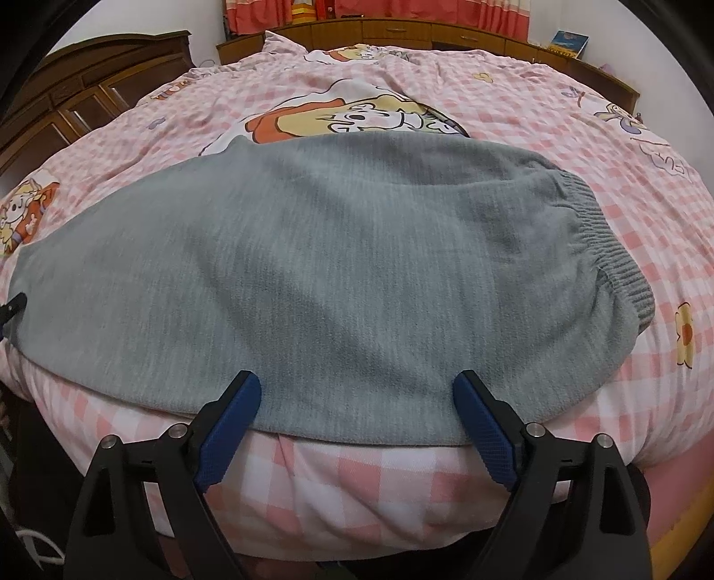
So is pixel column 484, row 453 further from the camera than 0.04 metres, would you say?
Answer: yes
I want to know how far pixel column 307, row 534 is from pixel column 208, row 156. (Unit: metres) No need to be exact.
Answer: about 0.26 metres
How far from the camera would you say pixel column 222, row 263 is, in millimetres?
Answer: about 124 millimetres
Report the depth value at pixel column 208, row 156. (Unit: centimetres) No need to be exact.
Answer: about 18 centimetres
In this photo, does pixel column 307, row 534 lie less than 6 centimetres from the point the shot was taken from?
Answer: no
